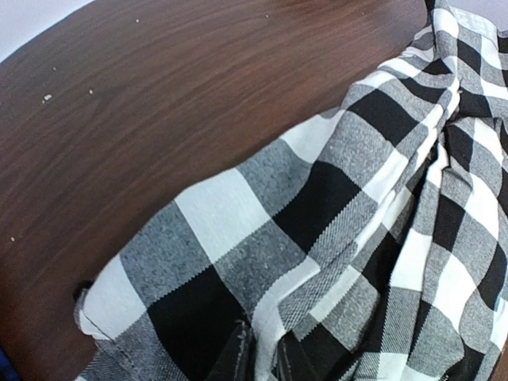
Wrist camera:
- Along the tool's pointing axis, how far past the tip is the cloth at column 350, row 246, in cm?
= 4.6
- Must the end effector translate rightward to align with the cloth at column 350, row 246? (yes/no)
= Yes.
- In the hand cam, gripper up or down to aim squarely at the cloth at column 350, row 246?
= up
